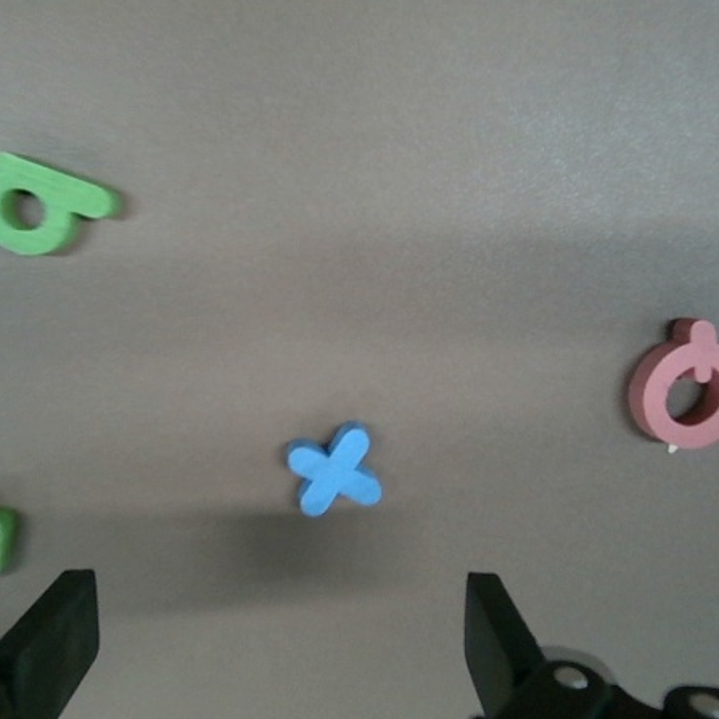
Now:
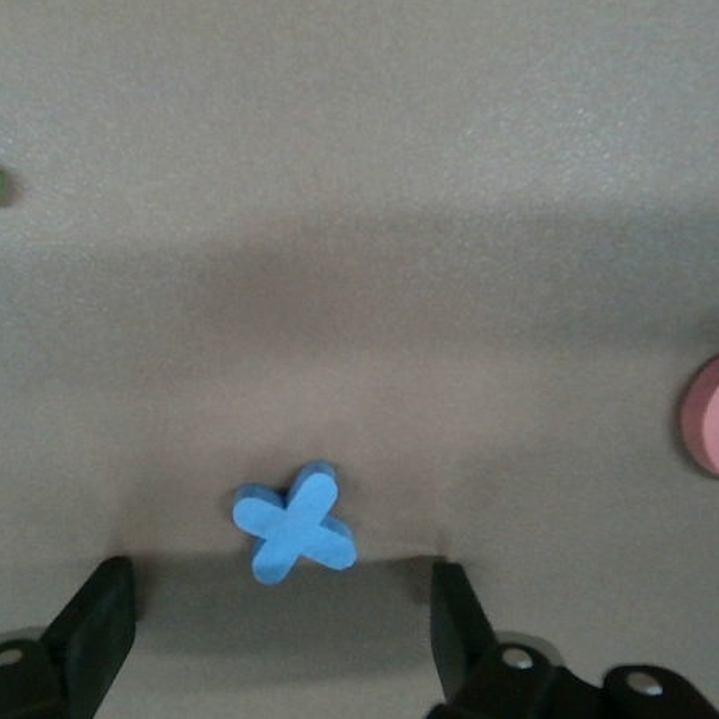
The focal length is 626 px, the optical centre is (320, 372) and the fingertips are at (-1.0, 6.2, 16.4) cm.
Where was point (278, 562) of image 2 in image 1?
[321, 499]
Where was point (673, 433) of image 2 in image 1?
[621, 405]
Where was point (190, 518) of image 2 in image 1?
[253, 464]
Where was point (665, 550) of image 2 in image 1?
[615, 496]
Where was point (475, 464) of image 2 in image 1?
[472, 426]
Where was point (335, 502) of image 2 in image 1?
[366, 453]
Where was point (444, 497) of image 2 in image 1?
[449, 451]
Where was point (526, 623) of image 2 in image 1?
[508, 552]
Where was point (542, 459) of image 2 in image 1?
[523, 423]
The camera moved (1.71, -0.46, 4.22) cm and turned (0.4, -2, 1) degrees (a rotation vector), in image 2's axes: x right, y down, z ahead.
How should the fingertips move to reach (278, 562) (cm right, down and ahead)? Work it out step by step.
Same point in image 1: (321, 499)
Lens distortion: small
Without the rotation = (321, 499) rotated by (-0.4, 2, -1) degrees = (345, 503)
Disparity in x = 345 - 278 = 67 px
Pixels from centre = 345 - 320 = 25 px
Depth = (focal length * move right - pixels from centre * move ahead) / disparity = (626 * 1.71 - 25 * 4.22) / 67 = (1070.46 - 105.5) / 67 = 964.96 / 67 = 14.4 cm
Right of the camera = (x - centre x) * depth / focal length = (278 - 320) * 14.4 / 626 = -1.0 cm
Down from the camera = (y - centre y) * depth / focal length = (562 - 372) * 14.4 / 626 = 4.4 cm
Offset = (right, down, depth) - fingertips = (-1.0, 4.4, 14.4) - (-1.0, 6.2, 16.4) = (0.0, -1.8, -2.0) cm
Between the fingers? no
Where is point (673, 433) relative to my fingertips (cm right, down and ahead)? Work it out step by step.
Same point in image 1: (621, 405)
Lens distortion: small
Without the rotation = (621, 405) rotated by (-0.4, 2, -1) degrees = (649, 404)
Disparity in y = 404 - 433 = -29 px
Pixels from centre = 404 - 372 = 32 px
Depth = (focal length * move down - pixels from centre * move ahead) / disparity = (626 * (-0.46) - 32 * 4.22) / (-29) = (-287.96 - 135.04) / (-29) = -423 / (-29) = 14.6 cm
Right of the camera = (x - centre x) * depth / focal length = (673 - 320) * 14.6 / 626 = 8.2 cm
Down from the camera = (y - centre y) * depth / focal length = (433 - 372) * 14.6 / 626 = 1.4 cm
Offset = (right, down, depth) - fingertips = (8.2, 1.4, 14.6) - (-1.0, 6.2, 16.4) = (9.2, -4.8, -1.8) cm
Between the fingers? no
